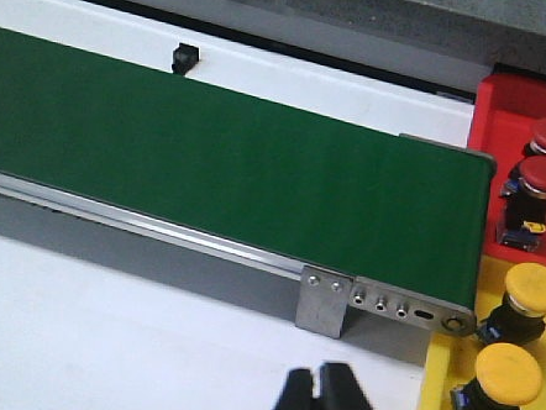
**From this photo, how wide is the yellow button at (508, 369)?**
Approx. 1.4in.

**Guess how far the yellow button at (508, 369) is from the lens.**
Approx. 13.6in.

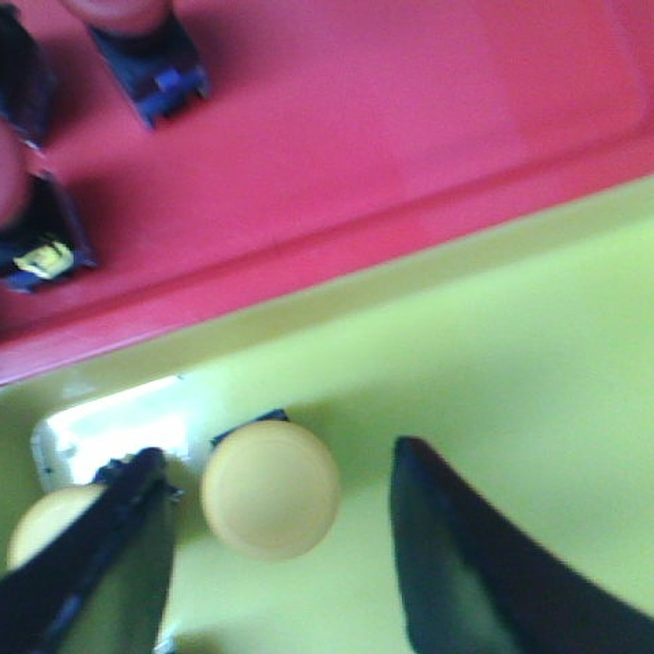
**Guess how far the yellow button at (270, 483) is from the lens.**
Approx. 7.3in.

